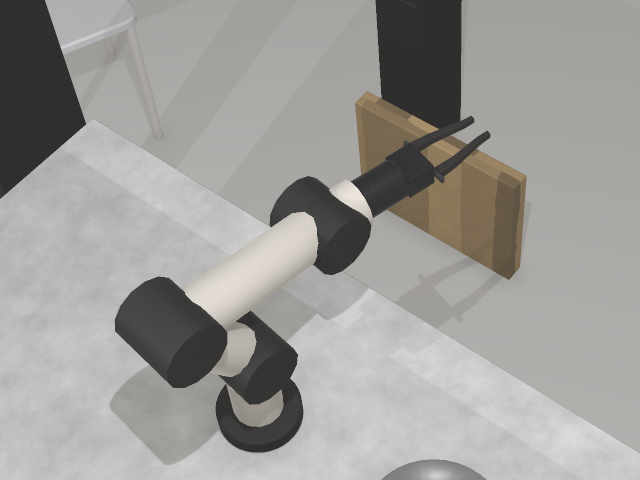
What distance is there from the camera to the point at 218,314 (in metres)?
1.781

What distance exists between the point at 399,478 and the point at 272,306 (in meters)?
0.398

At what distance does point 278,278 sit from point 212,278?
10.8cm

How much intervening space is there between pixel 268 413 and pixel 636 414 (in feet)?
4.235

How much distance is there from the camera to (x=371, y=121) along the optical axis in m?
3.189

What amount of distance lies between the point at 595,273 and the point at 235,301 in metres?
1.671

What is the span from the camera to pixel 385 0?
10.276ft

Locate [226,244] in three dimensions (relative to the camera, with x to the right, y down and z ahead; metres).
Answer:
(-0.167, 0.008, 2.318)

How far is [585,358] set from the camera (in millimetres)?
3121

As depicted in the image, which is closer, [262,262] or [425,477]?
[262,262]

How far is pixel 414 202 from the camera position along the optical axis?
3.317 m

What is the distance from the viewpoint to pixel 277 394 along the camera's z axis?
202.1cm

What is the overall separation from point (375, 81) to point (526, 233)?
0.681 m

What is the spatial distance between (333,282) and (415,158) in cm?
33.4

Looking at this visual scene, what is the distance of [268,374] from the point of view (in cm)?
191.6

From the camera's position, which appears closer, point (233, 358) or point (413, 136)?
point (233, 358)

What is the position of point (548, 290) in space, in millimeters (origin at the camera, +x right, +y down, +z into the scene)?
(570, 126, 3247)

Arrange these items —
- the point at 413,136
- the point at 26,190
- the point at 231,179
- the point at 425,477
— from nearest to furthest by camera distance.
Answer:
1. the point at 425,477
2. the point at 26,190
3. the point at 413,136
4. the point at 231,179

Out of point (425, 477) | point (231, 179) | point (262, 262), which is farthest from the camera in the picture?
point (231, 179)

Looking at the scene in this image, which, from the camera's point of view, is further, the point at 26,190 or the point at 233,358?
the point at 26,190

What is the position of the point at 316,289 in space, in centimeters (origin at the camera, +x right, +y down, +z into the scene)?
(-0.6, 8.5, 224.4)

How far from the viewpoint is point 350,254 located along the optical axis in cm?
197.9

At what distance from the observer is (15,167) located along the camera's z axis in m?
2.953
